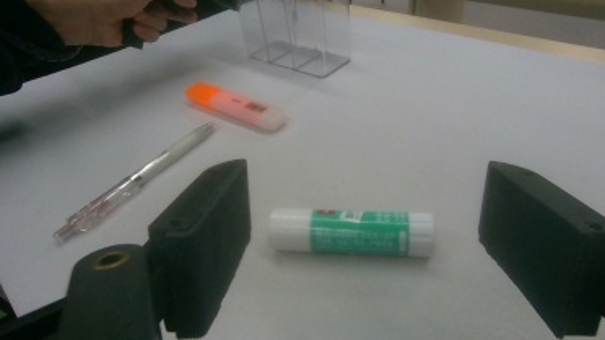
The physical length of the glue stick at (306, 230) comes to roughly 9.4 centimeters.
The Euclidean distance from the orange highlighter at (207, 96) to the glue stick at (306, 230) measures 21.4 centimeters.
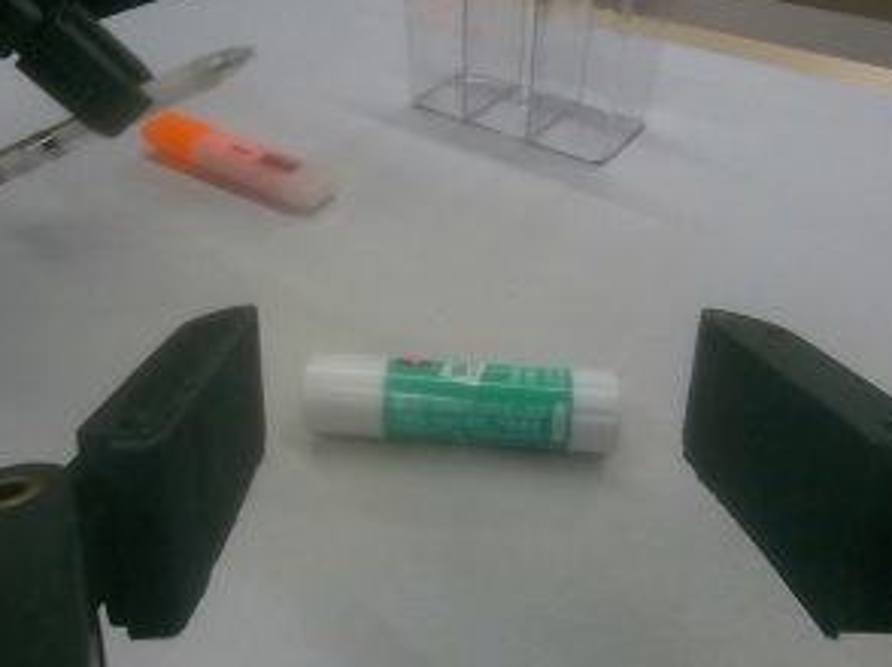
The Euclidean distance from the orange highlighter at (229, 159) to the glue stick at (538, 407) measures 21.3 centimeters.
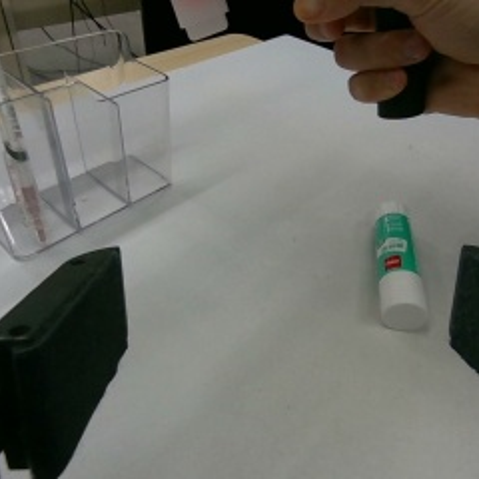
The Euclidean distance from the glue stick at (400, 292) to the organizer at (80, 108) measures 21.1 centimeters.
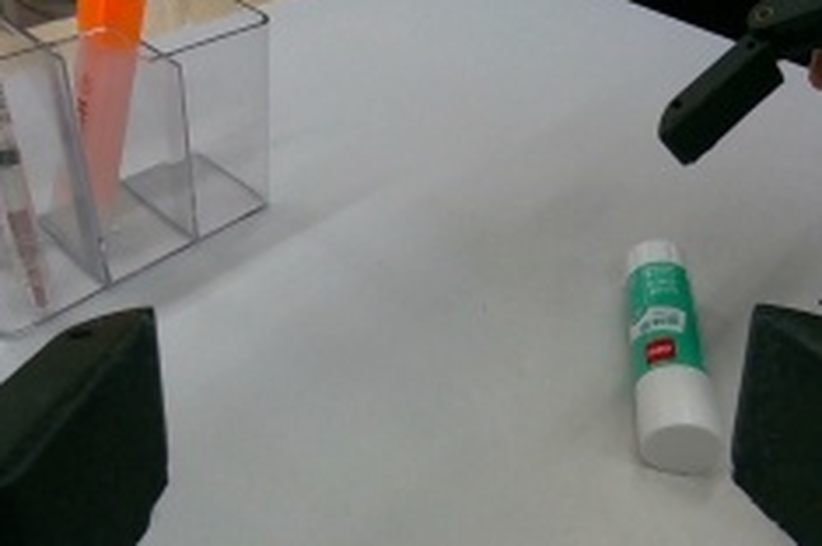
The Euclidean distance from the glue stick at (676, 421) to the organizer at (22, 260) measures 22.2 centimeters.
